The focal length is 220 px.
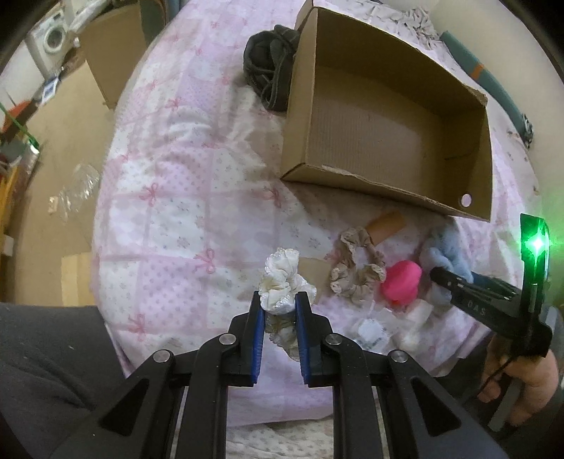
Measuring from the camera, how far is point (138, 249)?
17.1 cm

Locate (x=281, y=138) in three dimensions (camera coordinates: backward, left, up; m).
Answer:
(-0.236, -0.002, 0.119)

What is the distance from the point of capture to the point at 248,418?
155 millimetres

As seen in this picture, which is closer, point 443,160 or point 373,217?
point 373,217

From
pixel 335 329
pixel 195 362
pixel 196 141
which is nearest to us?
pixel 195 362

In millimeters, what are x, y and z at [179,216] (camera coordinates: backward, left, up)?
(-190, 96, 22)

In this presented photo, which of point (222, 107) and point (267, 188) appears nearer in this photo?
point (267, 188)

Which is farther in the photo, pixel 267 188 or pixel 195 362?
pixel 267 188

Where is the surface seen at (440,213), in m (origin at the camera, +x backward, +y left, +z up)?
(-0.245, -0.226, 0.038)

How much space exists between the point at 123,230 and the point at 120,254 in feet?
0.079

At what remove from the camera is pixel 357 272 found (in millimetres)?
210

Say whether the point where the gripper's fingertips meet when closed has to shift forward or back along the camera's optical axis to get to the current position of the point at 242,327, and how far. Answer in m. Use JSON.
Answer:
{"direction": "back", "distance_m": 0.042}

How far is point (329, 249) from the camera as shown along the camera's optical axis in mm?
214

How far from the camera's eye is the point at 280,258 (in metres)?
0.120

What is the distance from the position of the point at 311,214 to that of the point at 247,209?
0.211ft

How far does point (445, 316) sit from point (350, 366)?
265 mm

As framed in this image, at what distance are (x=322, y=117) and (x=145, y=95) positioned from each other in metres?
0.258

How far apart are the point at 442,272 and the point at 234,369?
0.230m

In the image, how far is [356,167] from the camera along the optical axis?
0.796ft

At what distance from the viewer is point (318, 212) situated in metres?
0.219

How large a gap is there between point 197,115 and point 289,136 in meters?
0.119

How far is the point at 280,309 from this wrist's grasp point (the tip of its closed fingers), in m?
0.028

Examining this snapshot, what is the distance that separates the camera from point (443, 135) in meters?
0.262

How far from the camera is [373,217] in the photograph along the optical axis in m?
0.231

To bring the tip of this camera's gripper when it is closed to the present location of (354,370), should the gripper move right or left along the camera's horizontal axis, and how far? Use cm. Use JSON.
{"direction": "right", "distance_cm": 2.4}

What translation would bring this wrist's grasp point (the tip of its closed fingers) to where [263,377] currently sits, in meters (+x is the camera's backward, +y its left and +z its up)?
(-0.029, 0.014, -0.082)

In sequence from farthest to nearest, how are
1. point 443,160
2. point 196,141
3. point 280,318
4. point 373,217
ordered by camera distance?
point 443,160
point 373,217
point 196,141
point 280,318
